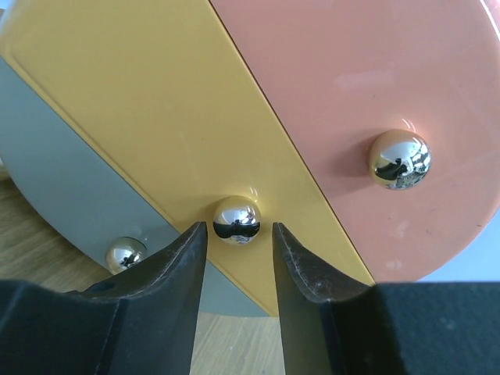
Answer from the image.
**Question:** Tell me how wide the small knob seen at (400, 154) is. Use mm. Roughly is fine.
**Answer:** 21

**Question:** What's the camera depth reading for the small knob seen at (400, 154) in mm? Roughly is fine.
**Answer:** 110

